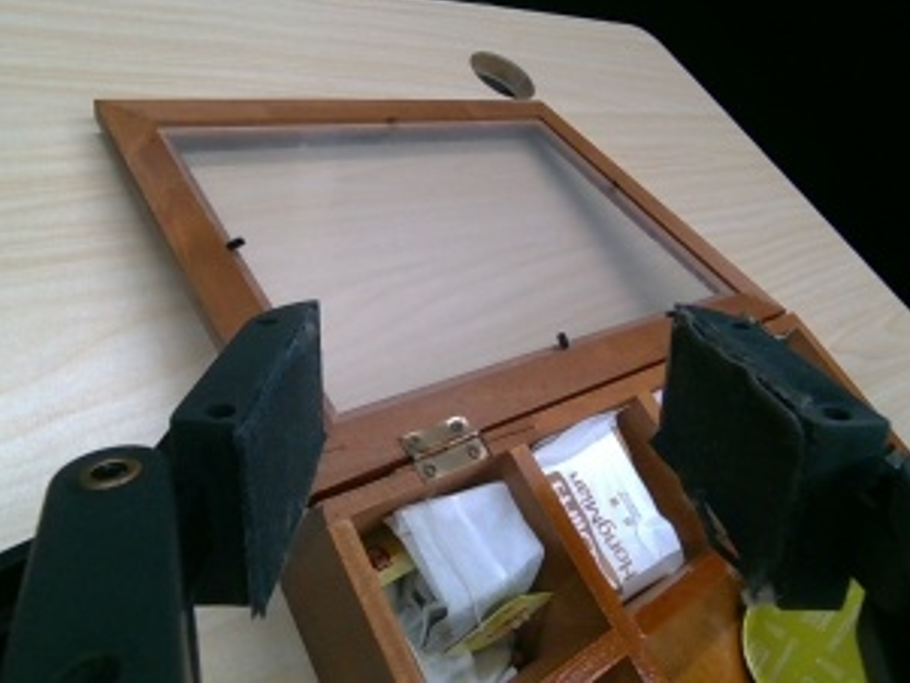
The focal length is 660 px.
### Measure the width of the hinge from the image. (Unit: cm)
I'd put it at 1.4 centimeters.

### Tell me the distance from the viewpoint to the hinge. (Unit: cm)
Roughly 18.9 centimeters.

